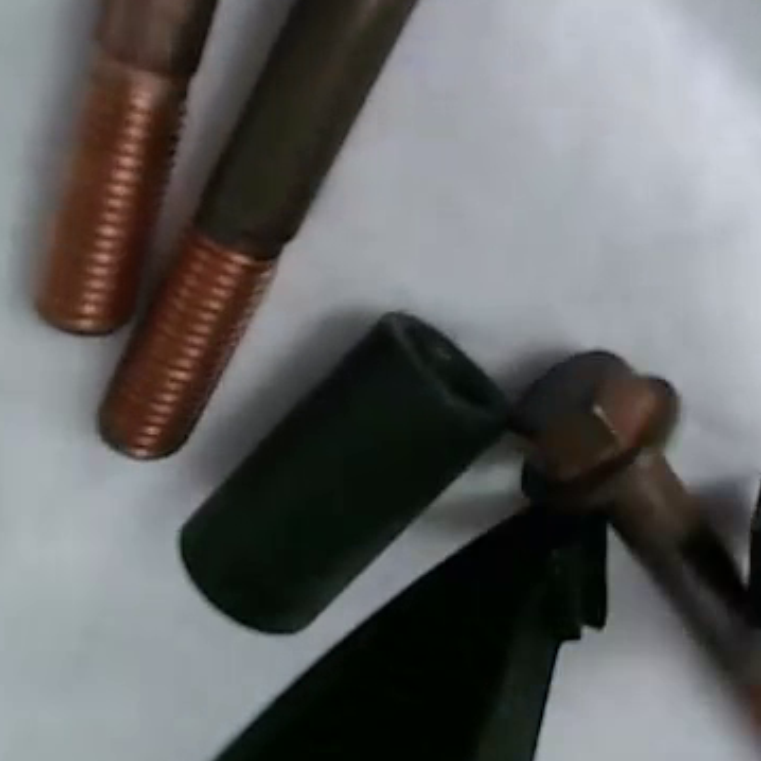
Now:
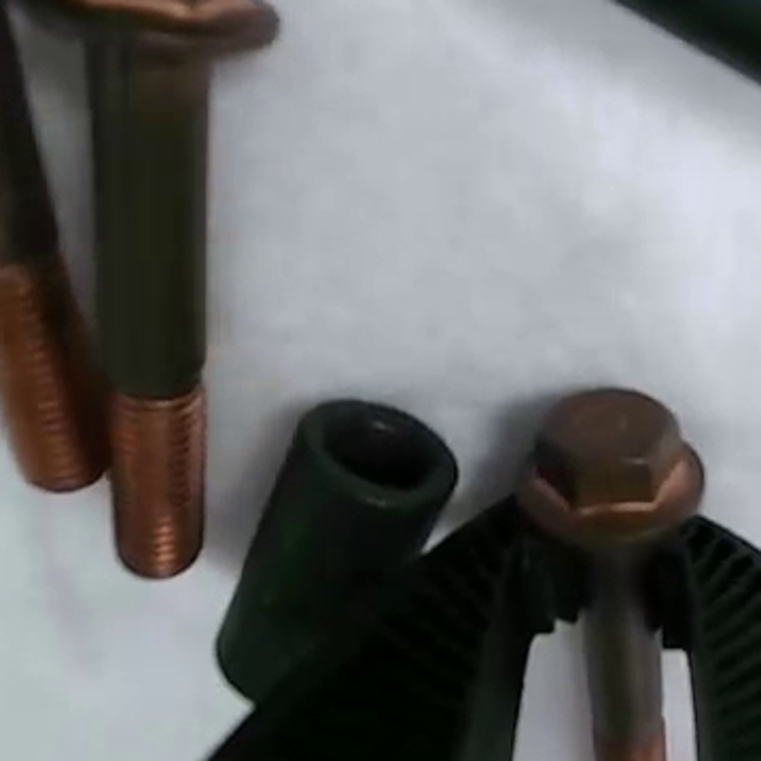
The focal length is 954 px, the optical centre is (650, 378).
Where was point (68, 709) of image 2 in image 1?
out of view
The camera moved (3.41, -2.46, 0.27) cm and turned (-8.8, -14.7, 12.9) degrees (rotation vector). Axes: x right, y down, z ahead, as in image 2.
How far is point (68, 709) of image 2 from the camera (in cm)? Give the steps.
Same point in image 1: out of view, so can't triangulate
Depth by eye ≈ 14.1 cm
